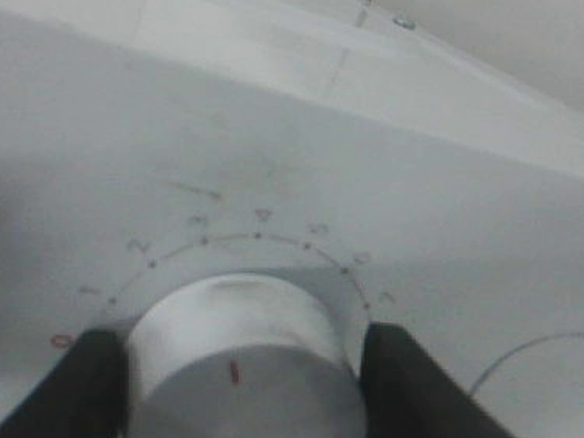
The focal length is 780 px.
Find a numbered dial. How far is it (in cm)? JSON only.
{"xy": [239, 412], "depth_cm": 10.1}
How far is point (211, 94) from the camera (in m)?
0.107
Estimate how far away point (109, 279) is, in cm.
11.5
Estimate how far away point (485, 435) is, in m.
0.089
